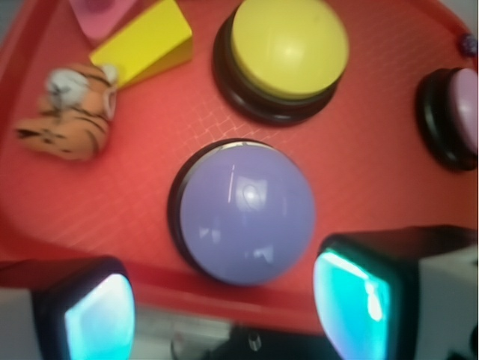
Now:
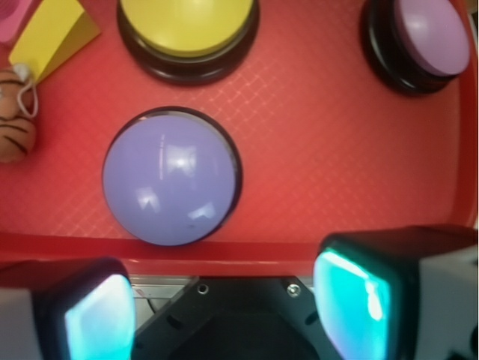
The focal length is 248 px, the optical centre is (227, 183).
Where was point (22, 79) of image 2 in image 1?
[110, 80]
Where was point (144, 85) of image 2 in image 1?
[224, 115]
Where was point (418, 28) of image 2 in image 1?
[466, 112]
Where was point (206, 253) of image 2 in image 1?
[258, 297]
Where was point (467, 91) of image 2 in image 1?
out of view
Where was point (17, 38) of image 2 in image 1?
[106, 39]
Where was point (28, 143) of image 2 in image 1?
[102, 145]
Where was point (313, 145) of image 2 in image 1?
[371, 201]
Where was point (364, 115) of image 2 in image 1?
[415, 181]
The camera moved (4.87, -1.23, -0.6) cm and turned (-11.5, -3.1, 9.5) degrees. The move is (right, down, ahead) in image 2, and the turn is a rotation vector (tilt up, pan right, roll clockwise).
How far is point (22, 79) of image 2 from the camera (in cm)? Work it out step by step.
Same point in image 1: (110, 80)
Lens distortion: too large to triangulate
Estimated depth ≈ 12.9 cm
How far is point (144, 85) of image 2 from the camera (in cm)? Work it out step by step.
Same point in image 1: (224, 115)
Lens distortion: small
Corrected for the turn = (224, 115) rotated by (11.5, 3.1, -9.5) degrees = (221, 58)
Shift in x = 221 − 144 = 77 px
Pixels from centre = 221 − 227 = -6 px
Depth = (focal length × move right − pixels from centre × move ahead) ÷ shift = (248 × 4.87 − (-6) × (-0.6)) ÷ 77 = (1207.76 − 3.6) ÷ 77 = 1204.16 ÷ 77 = 15.6 cm
